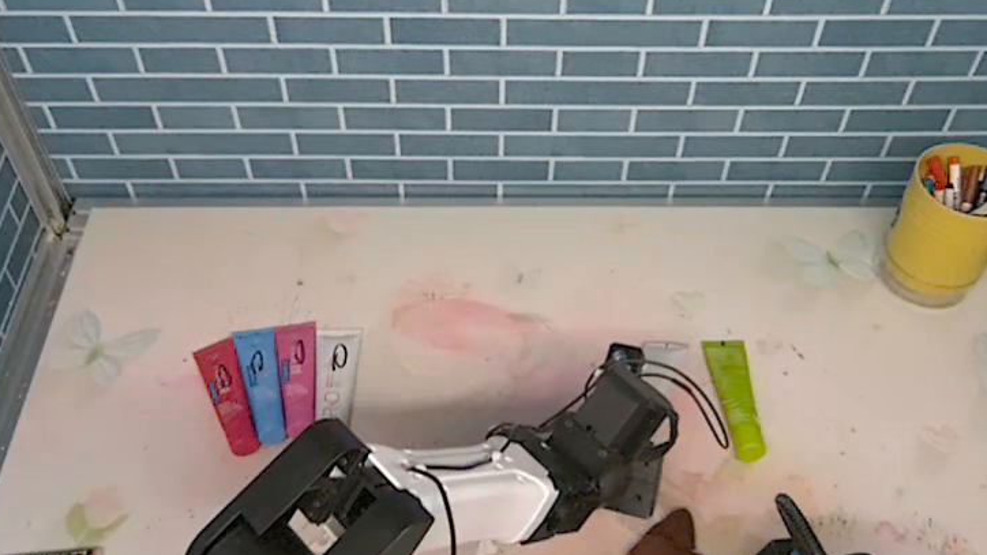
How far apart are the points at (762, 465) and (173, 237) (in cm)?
72.9
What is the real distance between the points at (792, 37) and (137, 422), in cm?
80.4
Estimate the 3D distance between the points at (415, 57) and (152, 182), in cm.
39.3
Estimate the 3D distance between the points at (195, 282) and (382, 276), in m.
0.217
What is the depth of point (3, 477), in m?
1.002
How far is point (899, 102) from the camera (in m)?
1.165
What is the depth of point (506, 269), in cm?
116.6
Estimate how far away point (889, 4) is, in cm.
105.9
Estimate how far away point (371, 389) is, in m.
1.074
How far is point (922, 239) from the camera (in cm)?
105.3
